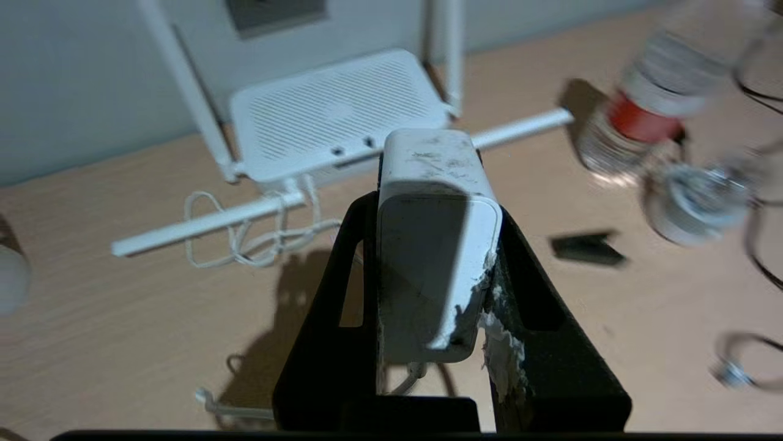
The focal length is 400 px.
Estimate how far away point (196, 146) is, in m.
0.457
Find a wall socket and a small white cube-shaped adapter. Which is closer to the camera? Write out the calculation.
Wall socket: pixel (262, 17), depth ≈ 37.2 cm
Small white cube-shaped adapter: pixel (438, 209), depth ≈ 10.1 cm
Comparison: 10.1 < 37.2
Closer: small white cube-shaped adapter
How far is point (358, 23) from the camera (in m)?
0.407
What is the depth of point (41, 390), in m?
0.348
